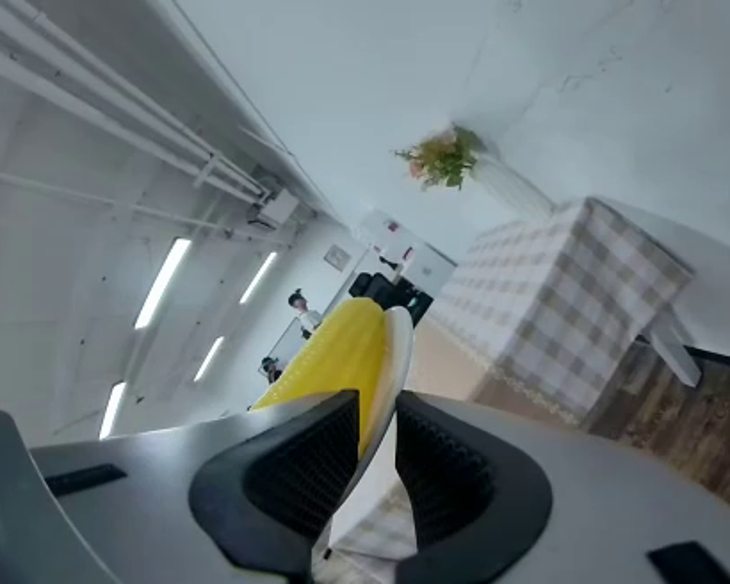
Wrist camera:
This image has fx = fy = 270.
What's the camera depth reading for the corn, in meters? Leave out the unit. It may not be in the frame, in which case answer null. -> 0.13
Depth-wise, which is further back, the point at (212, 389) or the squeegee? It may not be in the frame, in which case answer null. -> null
From the camera's viewpoint, is the point at (627, 280) closer in than the point at (476, 465)? -> No
does the point at (173, 351) sit closer to the lens than the point at (196, 139) does -> No
